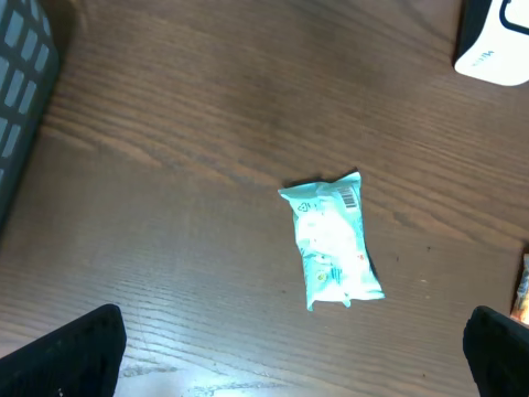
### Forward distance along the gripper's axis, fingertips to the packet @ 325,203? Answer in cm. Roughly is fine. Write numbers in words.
Twenty-three centimetres

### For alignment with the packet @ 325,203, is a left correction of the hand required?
No

